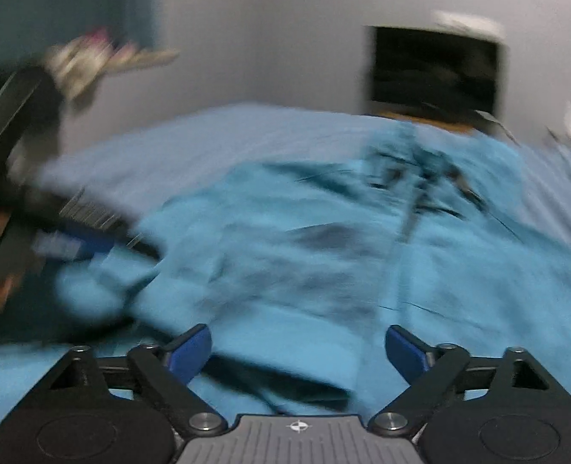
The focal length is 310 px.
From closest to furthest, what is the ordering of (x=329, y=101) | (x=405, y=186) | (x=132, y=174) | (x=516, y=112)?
(x=405, y=186) < (x=132, y=174) < (x=516, y=112) < (x=329, y=101)

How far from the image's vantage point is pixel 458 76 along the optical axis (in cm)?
140.5

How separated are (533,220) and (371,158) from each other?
0.31m

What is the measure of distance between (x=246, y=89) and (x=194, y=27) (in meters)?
0.75

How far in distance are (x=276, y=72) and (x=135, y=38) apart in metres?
1.13

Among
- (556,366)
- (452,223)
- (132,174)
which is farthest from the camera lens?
(132,174)

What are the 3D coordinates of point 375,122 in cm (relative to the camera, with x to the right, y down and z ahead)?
(26.5, -33.1, 88.5)

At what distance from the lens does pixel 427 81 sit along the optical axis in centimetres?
153.0

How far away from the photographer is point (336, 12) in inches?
70.79

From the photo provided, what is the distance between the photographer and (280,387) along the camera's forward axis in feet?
0.68

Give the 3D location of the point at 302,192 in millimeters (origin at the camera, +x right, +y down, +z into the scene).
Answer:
(26, -60, 480)

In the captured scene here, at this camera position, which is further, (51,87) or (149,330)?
(51,87)

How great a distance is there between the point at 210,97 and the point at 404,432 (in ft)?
8.42

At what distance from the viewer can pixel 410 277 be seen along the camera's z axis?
33.0 cm

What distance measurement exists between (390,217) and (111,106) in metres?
2.02

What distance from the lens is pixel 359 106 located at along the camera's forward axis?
78.89 inches

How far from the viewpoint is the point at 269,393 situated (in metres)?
0.20

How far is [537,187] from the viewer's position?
19.51 inches

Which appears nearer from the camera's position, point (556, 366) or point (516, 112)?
point (556, 366)

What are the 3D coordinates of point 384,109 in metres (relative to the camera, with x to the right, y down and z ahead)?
(0.616, -0.779, 1.832)

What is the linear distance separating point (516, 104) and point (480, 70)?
12.25 inches

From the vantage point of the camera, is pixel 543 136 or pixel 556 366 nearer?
pixel 556 366

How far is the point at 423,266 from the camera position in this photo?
1.117 ft
